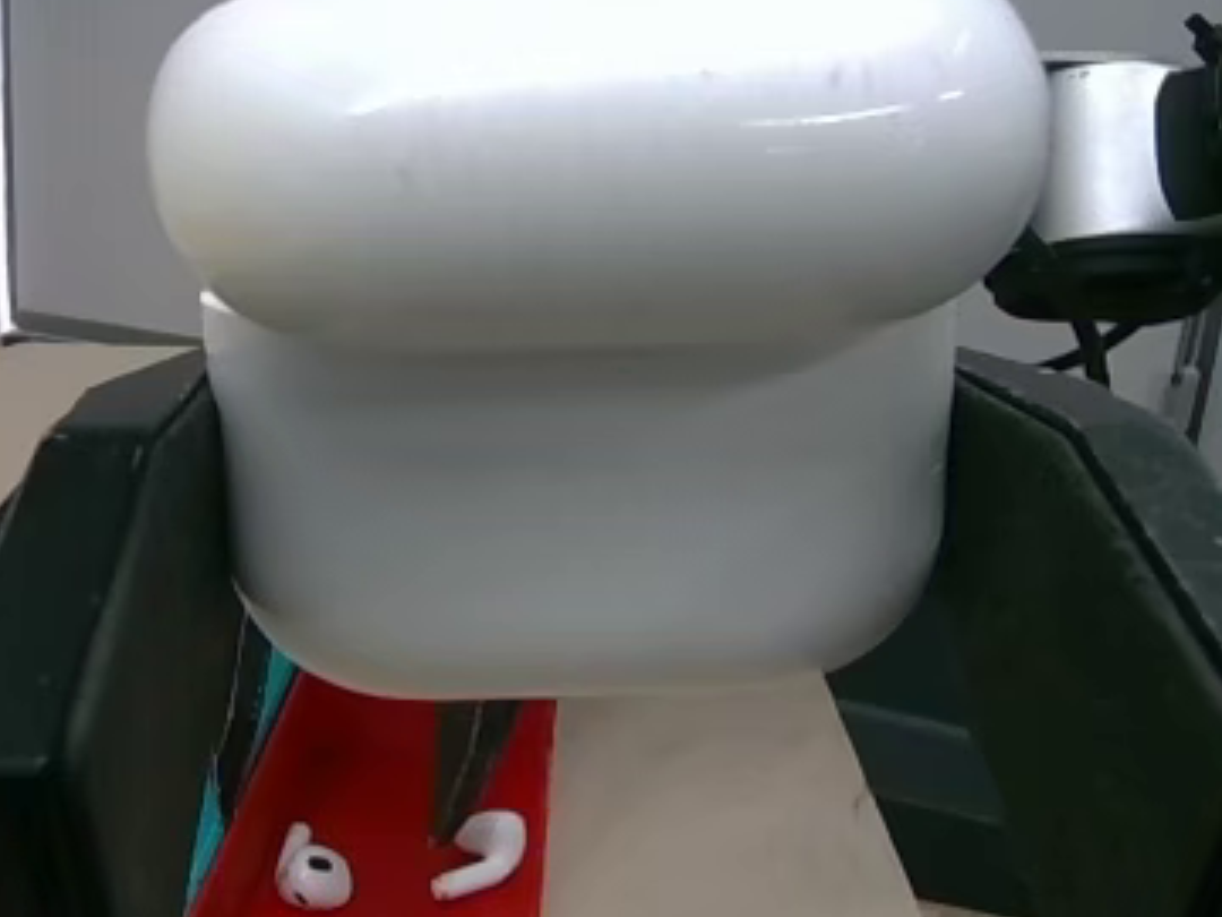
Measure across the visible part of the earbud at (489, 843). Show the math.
Real span: about 2.2 cm
Edge pixels: (465, 893), (508, 808)
Span in the image = sqrt((508 - 465)^2 + (893 - 808)^2) = 95 px
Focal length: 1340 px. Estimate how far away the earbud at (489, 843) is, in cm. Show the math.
Distance from the camera = focal length * real span / span in the image = 1340 * 2.2 / 95 = 31.0 cm
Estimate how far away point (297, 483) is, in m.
0.088
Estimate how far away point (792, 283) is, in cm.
7.5
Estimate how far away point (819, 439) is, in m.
0.086
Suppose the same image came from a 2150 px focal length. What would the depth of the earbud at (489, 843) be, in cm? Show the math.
Distance from the camera = focal length * real span / span in the image = 2150 * 2.2 / 95 = 49.8 cm
